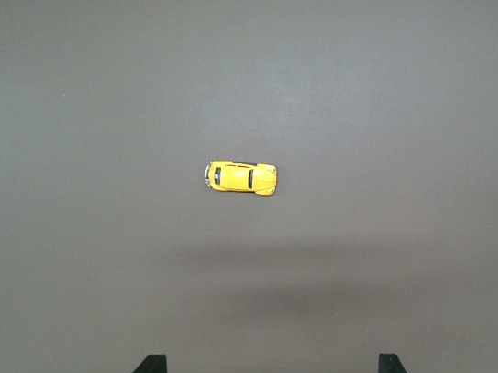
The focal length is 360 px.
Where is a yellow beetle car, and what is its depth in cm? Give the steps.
Position in the image: (241, 177)
Edges: (204, 173), (277, 181)
Size in the image = √((277 − 204)² + (181 − 173)²) = 73 px
Real size ≈ 11.4 cm
Distance = focal length × real size / size in the image = 360 × 11.4 / 73 = 56.2 cm
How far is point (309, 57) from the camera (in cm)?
53.9
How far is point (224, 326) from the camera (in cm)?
61.7
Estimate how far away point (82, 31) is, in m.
0.528
